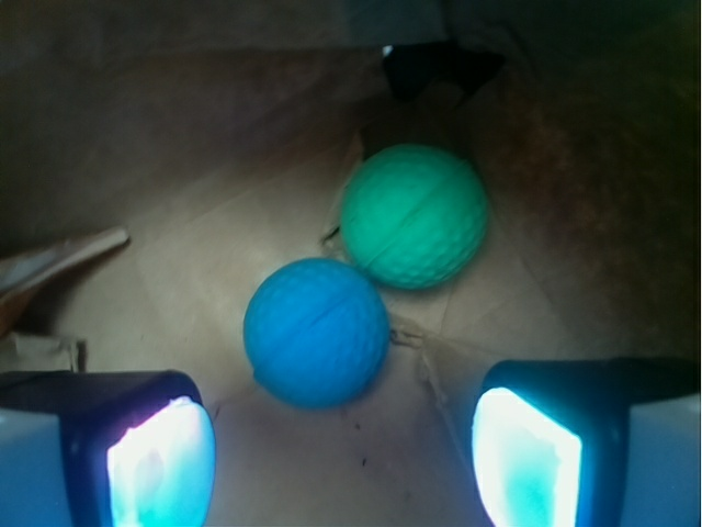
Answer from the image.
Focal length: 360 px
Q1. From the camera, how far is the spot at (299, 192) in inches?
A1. 5.0 inches

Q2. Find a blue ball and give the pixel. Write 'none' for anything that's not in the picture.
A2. (315, 331)

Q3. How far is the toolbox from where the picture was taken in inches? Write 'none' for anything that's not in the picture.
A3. none

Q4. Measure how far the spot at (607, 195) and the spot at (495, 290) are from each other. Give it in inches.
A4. 1.7 inches

